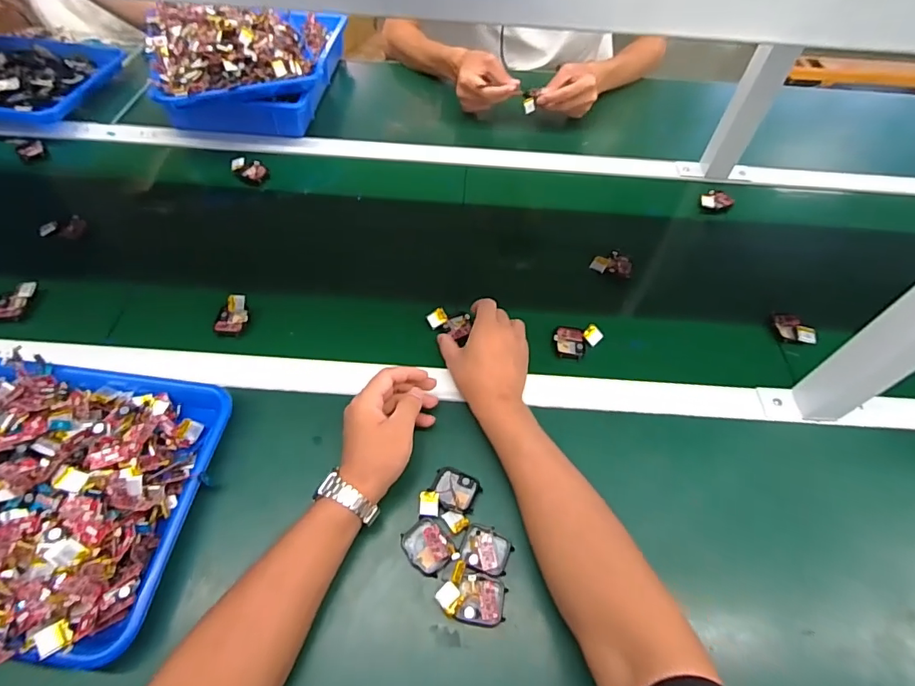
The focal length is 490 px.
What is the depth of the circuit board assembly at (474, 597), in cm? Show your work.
Opposite edges: (440, 586), (503, 619)
True size ≈ 6.3 cm
Size in the image = sqrt((503 - 440)^2 + (619 - 586)^2) = 71 px
Distance from the camera = focal length * true size / size in the image = 490 * 6.3 / 71 = 43.5 cm
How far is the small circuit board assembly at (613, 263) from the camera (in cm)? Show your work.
Opposite edges: (590, 262), (632, 269)
True size ≈ 5.9 cm
Size in the image = sqrt((632 - 590)^2 + (269 - 262)^2) = 43 px
Distance from the camera = focal length * true size / size in the image = 490 * 5.9 / 43 = 67.2 cm
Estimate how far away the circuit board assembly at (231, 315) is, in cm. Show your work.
Opposite edges: (243, 294), (224, 335)
True size ≈ 5.5 cm
Size in the image = sqrt((243 - 224)^2 + (335 - 294)^2) = 45 px
Distance from the camera = focal length * true size / size in the image = 490 * 5.5 / 45 = 59.9 cm
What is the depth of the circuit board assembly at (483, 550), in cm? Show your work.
Opposite edges: (461, 542), (508, 559)
True size ≈ 4.6 cm
Size in the image = sqrt((508 - 461)^2 + (559 - 542)^2) = 50 px
Distance from the camera = focal length * true size / size in the image = 490 * 4.6 / 50 = 45.1 cm
